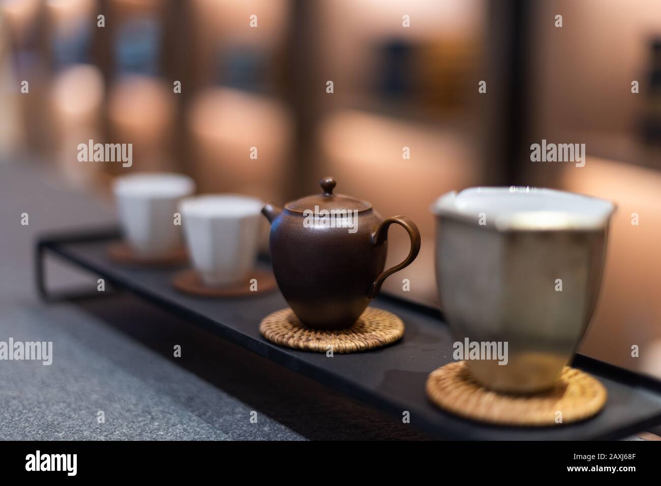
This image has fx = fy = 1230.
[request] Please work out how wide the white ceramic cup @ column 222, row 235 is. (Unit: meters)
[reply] That'd be about 0.06 meters.
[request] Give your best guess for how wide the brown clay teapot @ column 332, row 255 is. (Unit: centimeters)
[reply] 9 centimeters, roughly.
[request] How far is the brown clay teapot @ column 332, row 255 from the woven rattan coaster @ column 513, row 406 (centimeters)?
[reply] It's about 15 centimeters.
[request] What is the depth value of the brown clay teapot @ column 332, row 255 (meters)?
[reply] That's 0.73 meters.
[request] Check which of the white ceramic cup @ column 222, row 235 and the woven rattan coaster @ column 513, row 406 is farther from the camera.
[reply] My answer is the white ceramic cup.
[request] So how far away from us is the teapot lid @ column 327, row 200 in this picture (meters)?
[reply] Looks like 0.75 meters.
